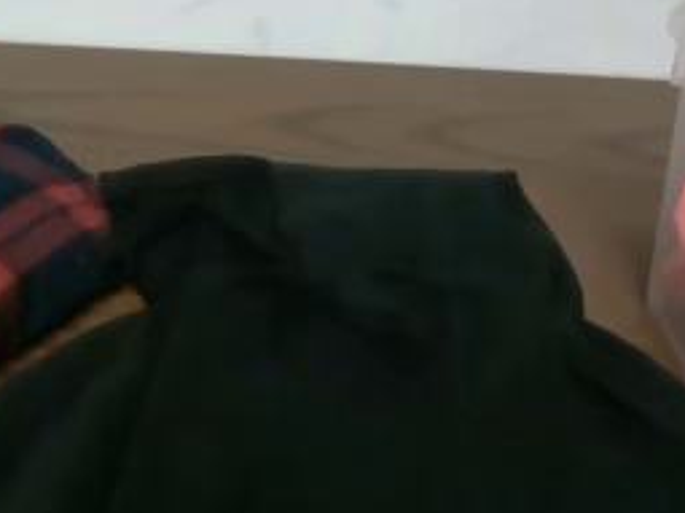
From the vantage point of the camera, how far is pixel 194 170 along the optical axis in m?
0.399

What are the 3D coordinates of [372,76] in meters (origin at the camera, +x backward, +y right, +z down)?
(-0.577, 0.019, -0.120)

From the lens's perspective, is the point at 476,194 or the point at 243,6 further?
the point at 243,6

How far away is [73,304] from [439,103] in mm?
287

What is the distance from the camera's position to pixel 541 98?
565mm

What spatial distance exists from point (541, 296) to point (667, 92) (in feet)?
1.016

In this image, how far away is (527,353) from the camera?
30.1 centimetres

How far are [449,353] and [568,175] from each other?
0.721 ft

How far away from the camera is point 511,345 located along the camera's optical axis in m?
0.302

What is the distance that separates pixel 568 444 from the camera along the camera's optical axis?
274mm

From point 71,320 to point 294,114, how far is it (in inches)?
8.77

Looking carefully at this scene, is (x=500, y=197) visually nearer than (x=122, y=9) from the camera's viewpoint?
Yes

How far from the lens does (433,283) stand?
0.334 metres

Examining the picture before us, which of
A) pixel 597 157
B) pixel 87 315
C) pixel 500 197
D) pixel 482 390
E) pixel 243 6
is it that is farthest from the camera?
pixel 243 6

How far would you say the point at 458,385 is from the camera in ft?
0.948

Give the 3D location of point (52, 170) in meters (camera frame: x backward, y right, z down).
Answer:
(-0.373, -0.126, -0.037)

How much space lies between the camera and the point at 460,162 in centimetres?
49.0

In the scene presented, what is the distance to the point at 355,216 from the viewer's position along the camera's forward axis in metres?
0.378

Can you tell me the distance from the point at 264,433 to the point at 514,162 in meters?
0.276

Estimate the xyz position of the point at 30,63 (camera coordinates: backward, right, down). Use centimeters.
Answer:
(-56.5, -20.7, -12.9)

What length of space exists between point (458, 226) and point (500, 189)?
0.043 m

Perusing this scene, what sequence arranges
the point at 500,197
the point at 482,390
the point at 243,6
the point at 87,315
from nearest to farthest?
the point at 482,390 → the point at 87,315 → the point at 500,197 → the point at 243,6

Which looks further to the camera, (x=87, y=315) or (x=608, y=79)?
(x=608, y=79)
